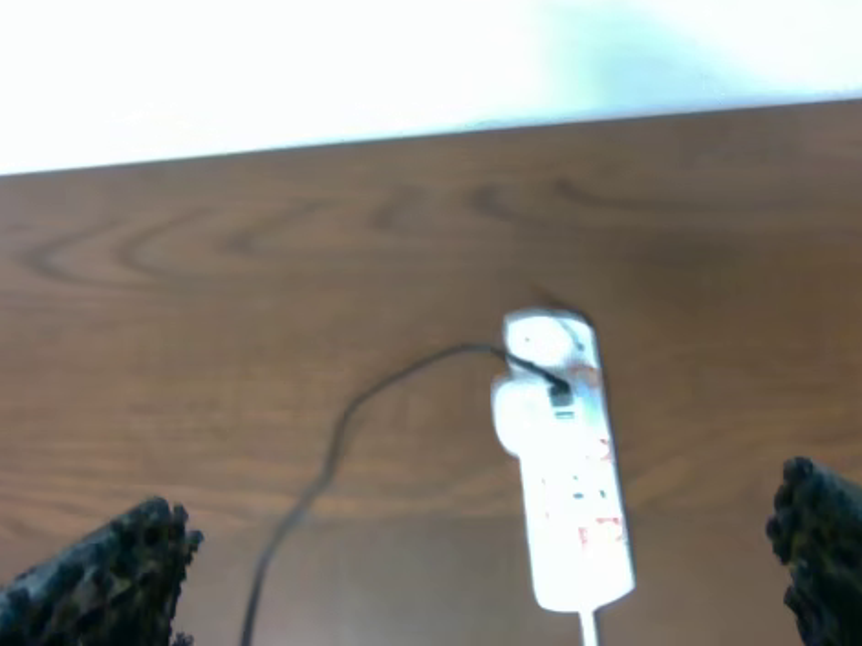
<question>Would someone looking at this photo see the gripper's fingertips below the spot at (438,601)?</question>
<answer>No.</answer>
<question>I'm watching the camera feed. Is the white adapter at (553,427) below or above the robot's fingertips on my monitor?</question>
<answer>In the picture, the white adapter at (553,427) is above the robot's fingertips.</answer>
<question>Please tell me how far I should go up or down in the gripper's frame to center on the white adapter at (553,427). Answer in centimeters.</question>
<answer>Move 16.6 centimeters down.</answer>
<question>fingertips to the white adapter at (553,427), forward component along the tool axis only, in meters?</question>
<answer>Approximately 0.263 meters.</answer>
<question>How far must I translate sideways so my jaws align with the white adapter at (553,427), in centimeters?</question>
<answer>Roughly 6.5 centimeters to the right.</answer>
